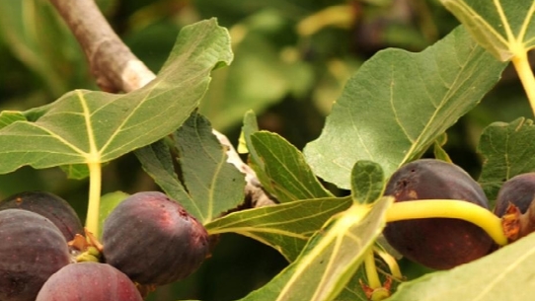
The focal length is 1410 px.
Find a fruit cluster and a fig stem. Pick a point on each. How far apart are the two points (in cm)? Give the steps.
Fruit cluster: pixel (74, 278), depth ≈ 53.9 cm
Fig stem: pixel (449, 212), depth ≈ 51.8 cm
Offset across the image ≈ 14.2 cm
Depth offset = 53.9 - 51.8 = 2.1 cm
Straight-line distance = sqrt(offset across the image^2 + depth offset^2) = sqrt(14.2^2 + 2.1^2) = 14.4 cm
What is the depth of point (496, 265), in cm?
45.4
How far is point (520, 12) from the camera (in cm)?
59.9
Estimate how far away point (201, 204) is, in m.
0.624
